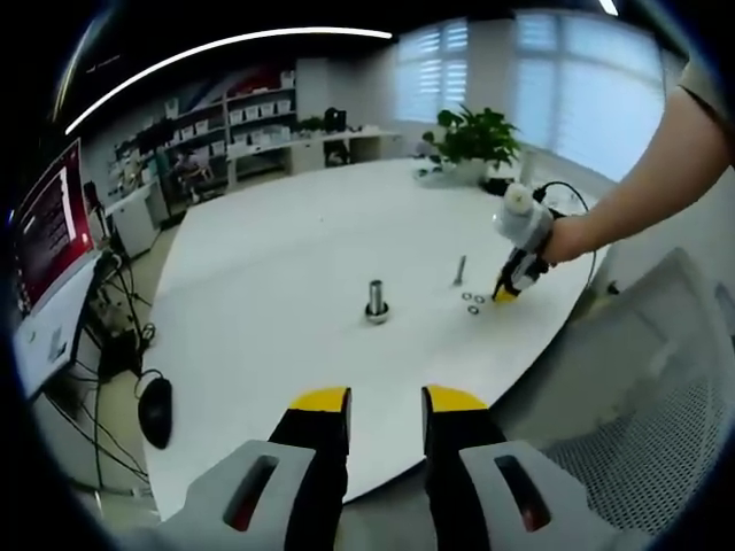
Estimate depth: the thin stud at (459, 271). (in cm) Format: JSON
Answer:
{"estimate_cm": 42.4}
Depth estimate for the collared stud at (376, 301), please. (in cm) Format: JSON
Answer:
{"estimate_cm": 34.3}
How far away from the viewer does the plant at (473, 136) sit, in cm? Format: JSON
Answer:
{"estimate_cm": 78.4}
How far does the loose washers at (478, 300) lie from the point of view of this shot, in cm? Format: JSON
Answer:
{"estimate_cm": 40.3}
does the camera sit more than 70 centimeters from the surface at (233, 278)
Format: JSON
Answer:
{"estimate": false}
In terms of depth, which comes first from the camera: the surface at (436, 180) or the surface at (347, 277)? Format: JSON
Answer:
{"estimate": "surface at (347, 277)"}
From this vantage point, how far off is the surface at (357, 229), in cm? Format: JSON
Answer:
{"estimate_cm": 59.8}
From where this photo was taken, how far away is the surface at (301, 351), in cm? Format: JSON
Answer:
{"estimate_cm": 31.9}
